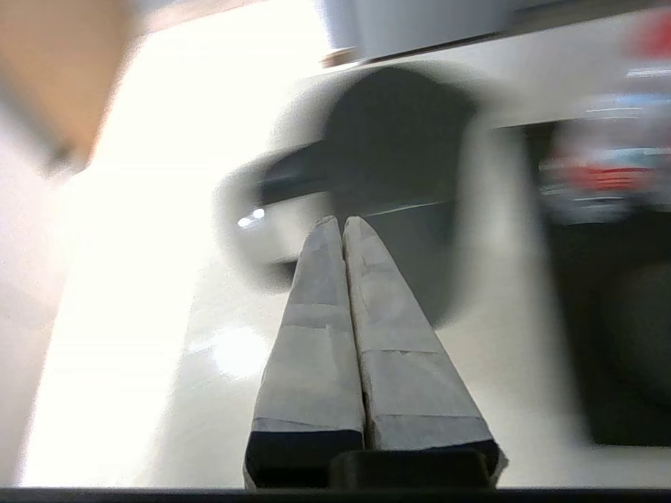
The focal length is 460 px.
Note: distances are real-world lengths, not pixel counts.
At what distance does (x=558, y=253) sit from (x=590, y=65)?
28.9 cm

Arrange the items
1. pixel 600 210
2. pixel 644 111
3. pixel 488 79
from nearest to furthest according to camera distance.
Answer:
pixel 644 111, pixel 600 210, pixel 488 79

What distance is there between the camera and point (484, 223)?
1.706ft

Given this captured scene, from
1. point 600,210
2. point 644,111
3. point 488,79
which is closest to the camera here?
point 644,111

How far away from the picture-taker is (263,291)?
52.1 cm

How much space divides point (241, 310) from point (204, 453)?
155 mm

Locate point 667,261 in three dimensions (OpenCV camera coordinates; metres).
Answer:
(0.318, 0.010, 0.458)

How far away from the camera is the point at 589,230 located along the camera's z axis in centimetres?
48.9

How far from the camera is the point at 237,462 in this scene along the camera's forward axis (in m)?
0.436

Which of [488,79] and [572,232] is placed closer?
[572,232]

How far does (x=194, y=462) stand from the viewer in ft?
1.448

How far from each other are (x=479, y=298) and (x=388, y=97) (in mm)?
250

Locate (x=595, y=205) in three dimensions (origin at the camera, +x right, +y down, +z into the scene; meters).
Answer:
(0.263, -0.046, 0.481)

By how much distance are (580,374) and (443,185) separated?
0.854 ft

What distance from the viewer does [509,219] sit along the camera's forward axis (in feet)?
1.695

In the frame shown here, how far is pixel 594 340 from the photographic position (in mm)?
436

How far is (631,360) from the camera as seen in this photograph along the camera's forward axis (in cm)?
42.3

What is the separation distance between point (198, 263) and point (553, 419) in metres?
0.412

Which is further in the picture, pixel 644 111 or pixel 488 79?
pixel 488 79

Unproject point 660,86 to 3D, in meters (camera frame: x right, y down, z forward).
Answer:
(0.259, -0.131, 0.383)

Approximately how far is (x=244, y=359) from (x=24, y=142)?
144.5cm

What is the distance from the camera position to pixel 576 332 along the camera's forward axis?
444 millimetres

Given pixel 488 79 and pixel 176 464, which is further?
pixel 488 79
